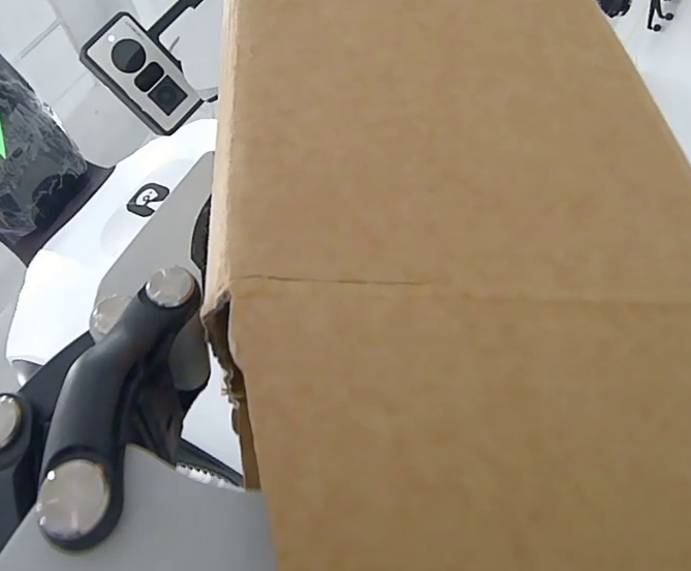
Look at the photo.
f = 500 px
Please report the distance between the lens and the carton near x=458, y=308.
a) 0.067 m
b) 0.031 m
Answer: a
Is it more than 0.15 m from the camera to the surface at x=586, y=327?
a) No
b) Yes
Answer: a
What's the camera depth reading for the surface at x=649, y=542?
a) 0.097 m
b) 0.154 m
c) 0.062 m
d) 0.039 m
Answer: c
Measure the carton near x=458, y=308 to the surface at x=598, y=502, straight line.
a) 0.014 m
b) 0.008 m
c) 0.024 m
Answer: c
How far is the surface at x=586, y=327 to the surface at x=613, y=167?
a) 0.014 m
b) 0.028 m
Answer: b
